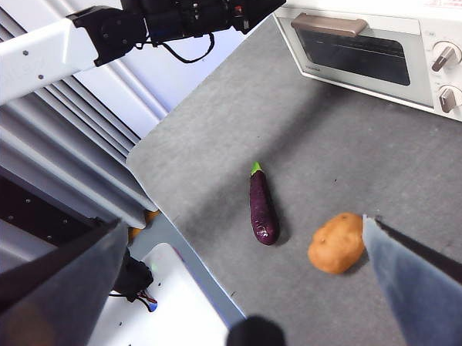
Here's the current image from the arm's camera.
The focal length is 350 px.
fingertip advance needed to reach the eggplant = 0.40 m
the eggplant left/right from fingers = 0.02 m to the right
